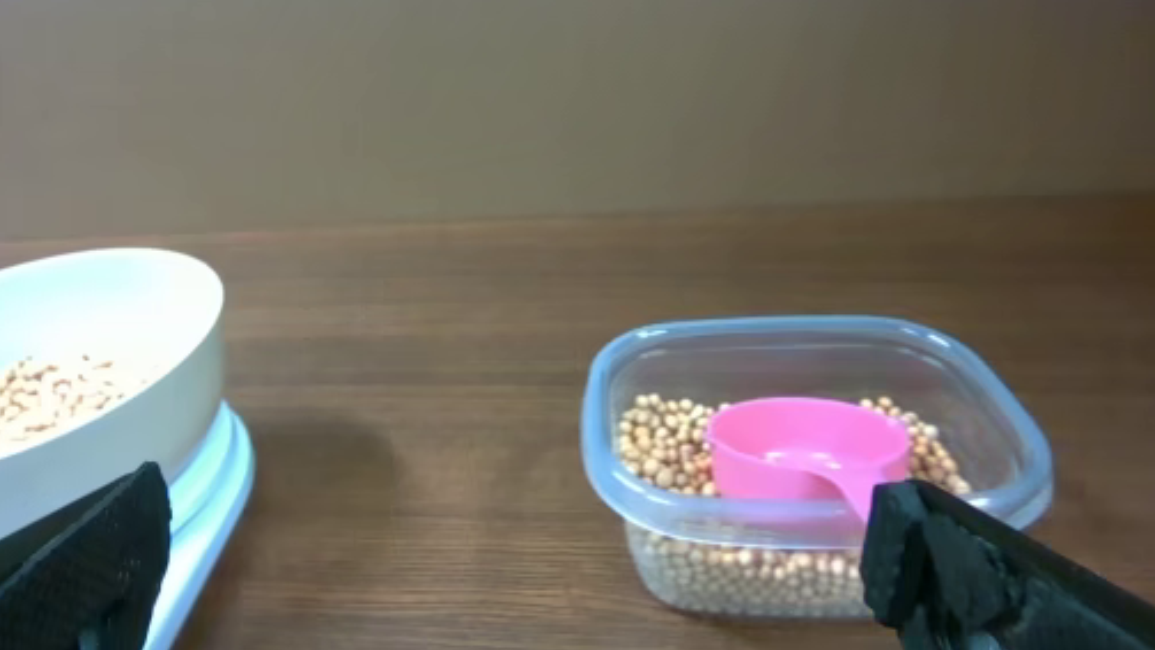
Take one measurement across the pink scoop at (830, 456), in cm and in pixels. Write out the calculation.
Real span: about 7.3 cm
Opposite edges: (707, 435), (908, 470)
Apparent span = sqrt((908 - 707)^2 + (470 - 435)^2) = 204 px
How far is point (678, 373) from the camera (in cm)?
33.6
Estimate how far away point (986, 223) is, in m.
0.56
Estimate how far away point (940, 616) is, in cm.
8.3
